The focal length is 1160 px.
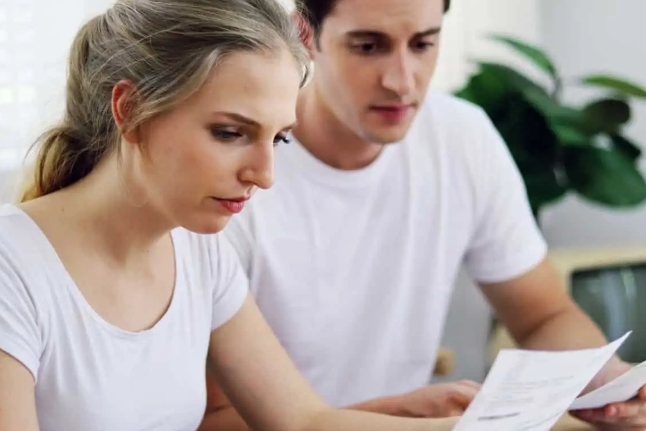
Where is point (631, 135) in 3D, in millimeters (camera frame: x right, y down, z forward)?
(849, -221, 3188)

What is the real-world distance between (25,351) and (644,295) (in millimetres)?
1796

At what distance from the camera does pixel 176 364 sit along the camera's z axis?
1408 millimetres

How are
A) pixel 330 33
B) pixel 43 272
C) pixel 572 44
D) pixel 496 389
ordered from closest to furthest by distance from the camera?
pixel 496 389
pixel 43 272
pixel 330 33
pixel 572 44

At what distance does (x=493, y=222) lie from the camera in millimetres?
2017

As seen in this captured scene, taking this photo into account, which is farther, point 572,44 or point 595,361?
point 572,44

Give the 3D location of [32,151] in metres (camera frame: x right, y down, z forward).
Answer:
(-0.37, -0.08, 1.50)

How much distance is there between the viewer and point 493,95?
274 cm

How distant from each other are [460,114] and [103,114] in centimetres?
84

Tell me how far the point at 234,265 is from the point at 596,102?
144 centimetres

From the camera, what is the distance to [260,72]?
129cm

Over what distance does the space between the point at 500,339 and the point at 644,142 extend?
858 mm

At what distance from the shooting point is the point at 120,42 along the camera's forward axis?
1338 mm

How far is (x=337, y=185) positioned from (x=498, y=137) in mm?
354

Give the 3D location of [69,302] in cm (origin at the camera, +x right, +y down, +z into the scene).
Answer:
(-28, 10, 131)

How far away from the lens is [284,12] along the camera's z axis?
4.58 feet

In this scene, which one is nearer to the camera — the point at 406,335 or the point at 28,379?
the point at 28,379

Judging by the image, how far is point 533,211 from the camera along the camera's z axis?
9.35 ft

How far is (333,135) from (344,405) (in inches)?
17.4

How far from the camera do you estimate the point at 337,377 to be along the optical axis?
1.91m

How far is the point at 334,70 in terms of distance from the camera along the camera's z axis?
1861mm

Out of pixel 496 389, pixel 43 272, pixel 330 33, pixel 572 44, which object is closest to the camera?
pixel 496 389

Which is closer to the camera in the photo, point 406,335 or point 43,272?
point 43,272
